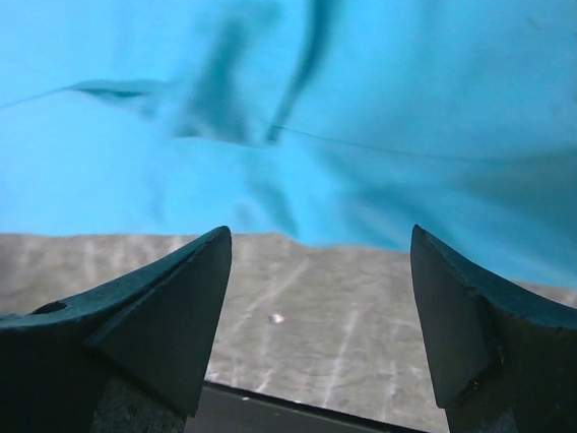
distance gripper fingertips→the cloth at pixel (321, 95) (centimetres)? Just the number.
7.1
